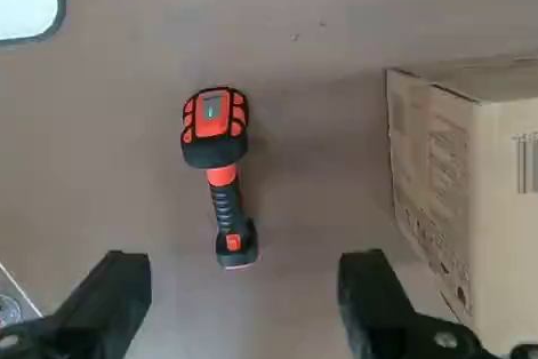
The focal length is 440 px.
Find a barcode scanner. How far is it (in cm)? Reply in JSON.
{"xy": [215, 143], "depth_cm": 44.0}
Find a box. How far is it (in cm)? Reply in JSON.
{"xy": [514, 149], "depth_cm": 30.0}
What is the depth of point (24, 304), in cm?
58.0
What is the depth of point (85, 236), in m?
0.560
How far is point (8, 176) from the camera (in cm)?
53.9
